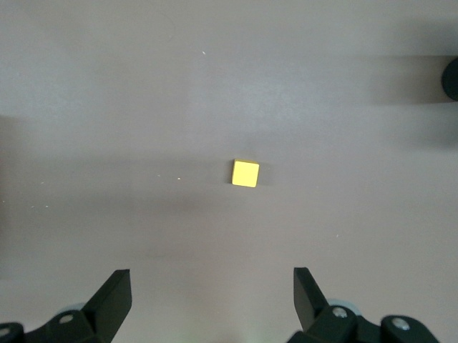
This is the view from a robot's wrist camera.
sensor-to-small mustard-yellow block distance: 57.4 cm
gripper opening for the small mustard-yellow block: 5.0 cm
